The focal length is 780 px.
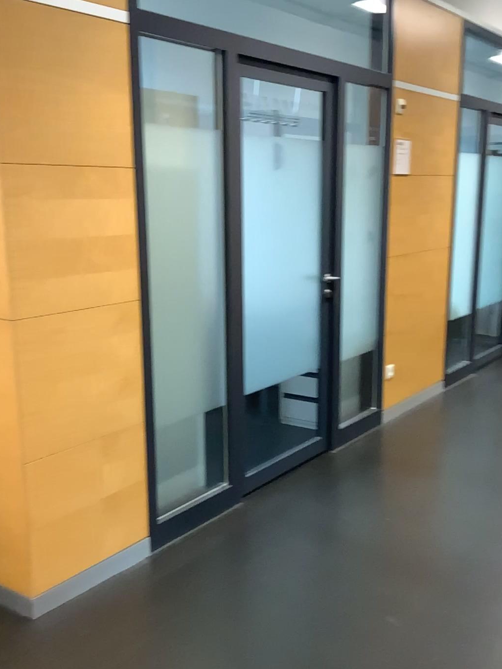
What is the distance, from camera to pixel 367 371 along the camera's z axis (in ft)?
15.4

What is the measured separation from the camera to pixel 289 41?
381cm

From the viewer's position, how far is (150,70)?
3271 millimetres

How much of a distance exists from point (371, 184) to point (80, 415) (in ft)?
7.83

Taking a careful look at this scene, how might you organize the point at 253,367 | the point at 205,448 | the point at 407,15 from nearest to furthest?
the point at 205,448
the point at 253,367
the point at 407,15

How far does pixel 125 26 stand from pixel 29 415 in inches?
56.0

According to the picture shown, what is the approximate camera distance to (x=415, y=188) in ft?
15.9

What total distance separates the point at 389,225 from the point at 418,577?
7.95 feet

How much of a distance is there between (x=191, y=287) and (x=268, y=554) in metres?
1.22

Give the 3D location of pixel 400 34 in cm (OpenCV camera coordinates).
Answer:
(91, -183, 479)

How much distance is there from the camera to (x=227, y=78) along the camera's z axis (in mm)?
3435

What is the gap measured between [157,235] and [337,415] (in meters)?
1.71

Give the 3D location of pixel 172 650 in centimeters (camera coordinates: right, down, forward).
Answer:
(-26, 104, 255)

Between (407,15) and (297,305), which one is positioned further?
(407,15)

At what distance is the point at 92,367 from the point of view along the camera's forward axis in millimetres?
2927

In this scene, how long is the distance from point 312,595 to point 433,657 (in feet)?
1.81

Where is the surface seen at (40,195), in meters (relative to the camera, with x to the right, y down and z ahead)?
(-0.71, -0.47, 2.67)

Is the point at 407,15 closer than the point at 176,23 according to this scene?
No

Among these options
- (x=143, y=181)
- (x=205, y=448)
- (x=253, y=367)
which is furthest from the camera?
(x=253, y=367)

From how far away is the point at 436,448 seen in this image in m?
4.46

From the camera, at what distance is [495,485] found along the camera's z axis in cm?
392

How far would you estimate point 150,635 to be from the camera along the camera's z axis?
264 centimetres

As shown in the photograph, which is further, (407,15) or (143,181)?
(407,15)
